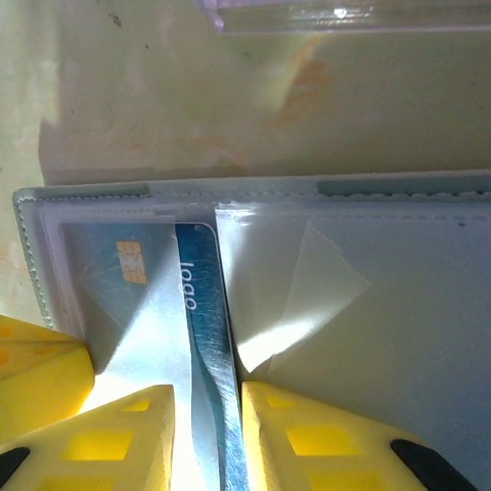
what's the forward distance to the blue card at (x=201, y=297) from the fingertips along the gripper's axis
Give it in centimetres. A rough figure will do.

1 centimetre

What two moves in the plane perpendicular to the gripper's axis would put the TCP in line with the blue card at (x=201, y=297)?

left 2 mm / up 23 mm

